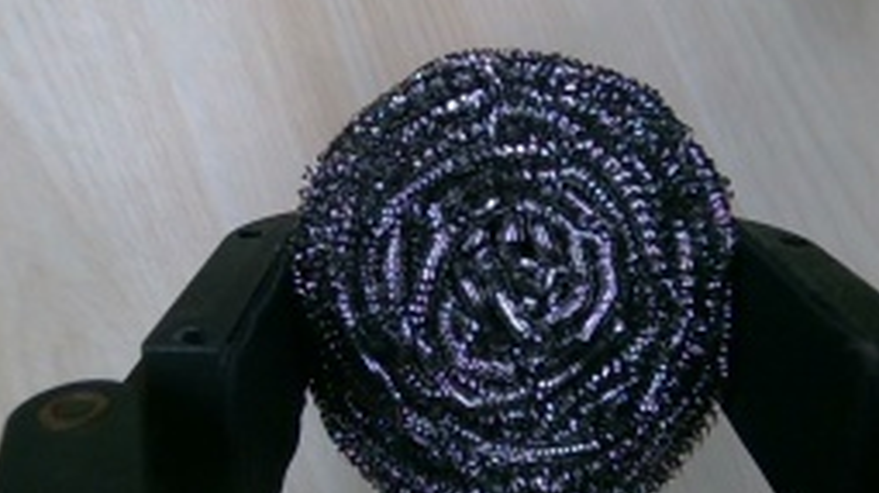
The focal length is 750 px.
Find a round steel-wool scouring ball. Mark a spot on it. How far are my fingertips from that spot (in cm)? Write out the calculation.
Where the fingertips would meet: at (495, 267), depth ≈ 11.2 cm
Round steel-wool scouring ball: at (515, 236), depth ≈ 7.5 cm
Forward = object depth − fingertip depth = 7.5 − 11.2 = -3.7 cm
Right of the fingertips ≈ -0.1 cm
Down from the fingertips ≈ -0.6 cm
Straight-line distance = √(forward² + right² + down²) = √((-3.7)² + (-0.1)² + (-0.6)²) = 3.7 cm
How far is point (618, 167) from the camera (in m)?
0.076
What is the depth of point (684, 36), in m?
0.144
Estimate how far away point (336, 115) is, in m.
0.143
